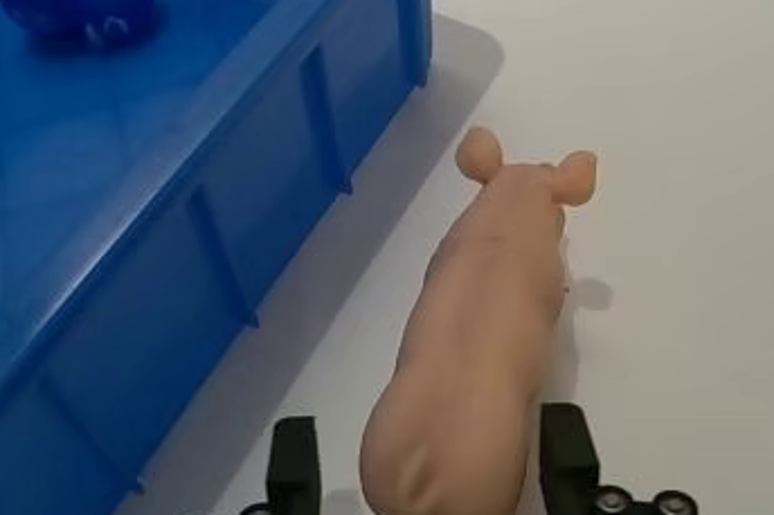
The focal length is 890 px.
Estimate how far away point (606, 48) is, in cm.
28.0
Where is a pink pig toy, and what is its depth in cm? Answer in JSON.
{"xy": [444, 444], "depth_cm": 14.8}
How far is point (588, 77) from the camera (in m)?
0.272
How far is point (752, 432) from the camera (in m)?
0.197
